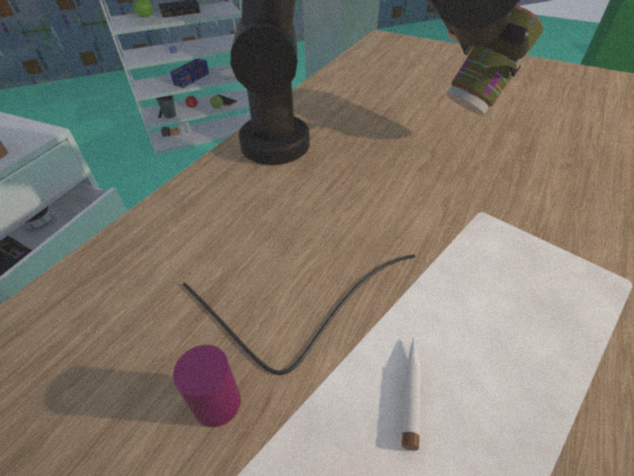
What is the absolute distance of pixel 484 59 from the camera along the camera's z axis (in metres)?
0.62

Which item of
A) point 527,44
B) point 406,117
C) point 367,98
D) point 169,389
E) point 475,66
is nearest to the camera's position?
point 169,389

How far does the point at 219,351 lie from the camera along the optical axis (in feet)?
1.18

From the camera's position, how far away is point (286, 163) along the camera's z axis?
0.69 meters

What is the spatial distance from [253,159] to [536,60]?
2.644ft

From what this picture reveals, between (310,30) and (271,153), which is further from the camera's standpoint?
(310,30)

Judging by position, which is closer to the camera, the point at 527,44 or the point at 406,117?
the point at 527,44

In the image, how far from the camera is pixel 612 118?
2.590 ft

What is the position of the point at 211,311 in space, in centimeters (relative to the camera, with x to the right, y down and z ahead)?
(-12.8, 8.9, 47.4)

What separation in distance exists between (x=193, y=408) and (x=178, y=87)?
78.46 inches

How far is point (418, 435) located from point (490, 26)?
1.522 ft

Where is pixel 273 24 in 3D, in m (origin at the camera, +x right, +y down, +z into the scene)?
(-0.061, -0.303, 0.553)

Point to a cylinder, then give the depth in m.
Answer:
(208, 385), 0.337 m

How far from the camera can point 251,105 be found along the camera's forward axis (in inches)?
25.77

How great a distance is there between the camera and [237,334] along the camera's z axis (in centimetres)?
45.6

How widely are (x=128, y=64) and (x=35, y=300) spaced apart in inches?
66.97

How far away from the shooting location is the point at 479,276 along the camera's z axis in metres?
0.51

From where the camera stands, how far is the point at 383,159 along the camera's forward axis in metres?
0.70
